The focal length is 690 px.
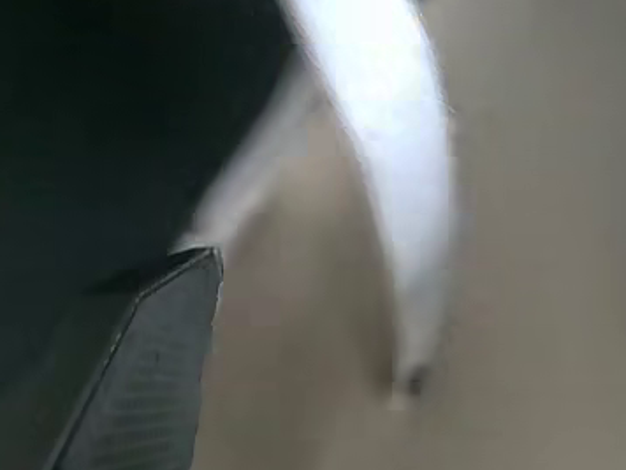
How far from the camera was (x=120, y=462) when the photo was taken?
69mm

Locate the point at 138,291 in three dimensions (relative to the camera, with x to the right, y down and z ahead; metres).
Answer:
(-0.018, 0.006, 0.077)

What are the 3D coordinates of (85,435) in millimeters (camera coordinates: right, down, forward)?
(-19, 17, 62)

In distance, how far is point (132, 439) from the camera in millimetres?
71

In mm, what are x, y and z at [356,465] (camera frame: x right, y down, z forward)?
(8, 44, 133)

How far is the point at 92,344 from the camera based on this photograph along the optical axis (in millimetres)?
70

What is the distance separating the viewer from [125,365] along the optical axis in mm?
70

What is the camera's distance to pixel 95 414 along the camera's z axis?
6.5 cm

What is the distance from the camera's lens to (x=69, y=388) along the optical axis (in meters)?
0.065

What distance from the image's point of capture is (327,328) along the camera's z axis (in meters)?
0.147

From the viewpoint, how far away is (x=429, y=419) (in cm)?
14.3

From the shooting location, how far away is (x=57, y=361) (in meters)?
0.069
